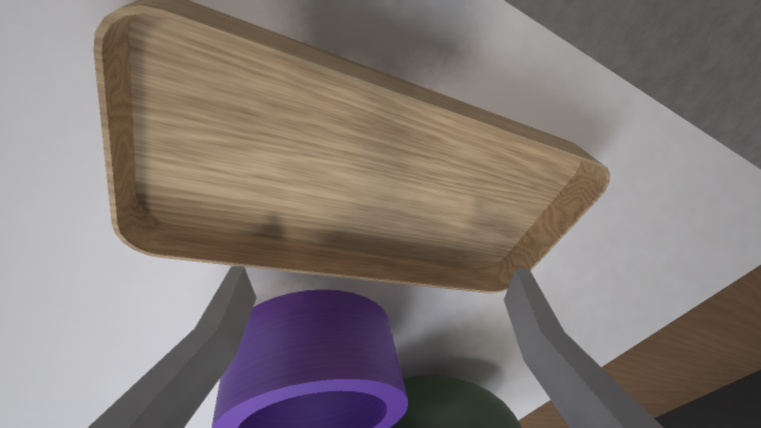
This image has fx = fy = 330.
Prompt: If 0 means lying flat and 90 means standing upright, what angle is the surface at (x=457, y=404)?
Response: 72 deg

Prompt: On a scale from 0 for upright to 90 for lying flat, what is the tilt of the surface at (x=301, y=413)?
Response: 0 deg

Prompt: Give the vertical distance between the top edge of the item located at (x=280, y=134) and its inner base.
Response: 17 millimeters

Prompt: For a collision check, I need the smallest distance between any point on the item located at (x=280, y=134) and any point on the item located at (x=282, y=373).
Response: 31 millimeters

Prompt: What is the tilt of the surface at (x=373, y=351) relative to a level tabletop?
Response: 90 deg

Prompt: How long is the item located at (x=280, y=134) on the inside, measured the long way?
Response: 176 millimeters

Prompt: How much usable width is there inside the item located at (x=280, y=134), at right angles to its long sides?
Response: 80 millimeters

